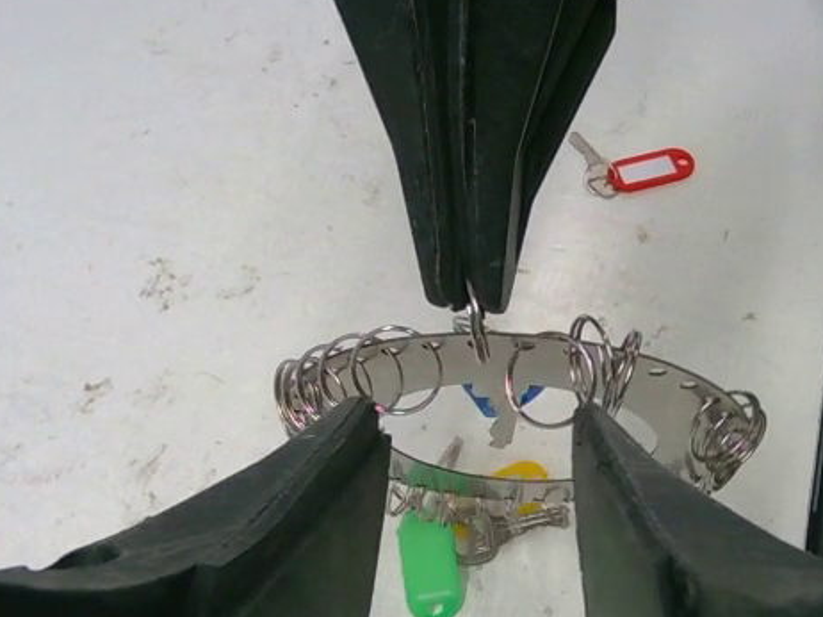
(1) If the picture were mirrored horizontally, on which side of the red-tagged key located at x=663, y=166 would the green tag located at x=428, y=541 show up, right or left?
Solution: Right.
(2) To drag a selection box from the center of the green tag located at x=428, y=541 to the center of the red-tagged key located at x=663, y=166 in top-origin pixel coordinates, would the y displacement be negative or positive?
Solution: Negative.
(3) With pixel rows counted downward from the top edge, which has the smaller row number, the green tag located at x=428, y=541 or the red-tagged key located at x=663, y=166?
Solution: The red-tagged key.
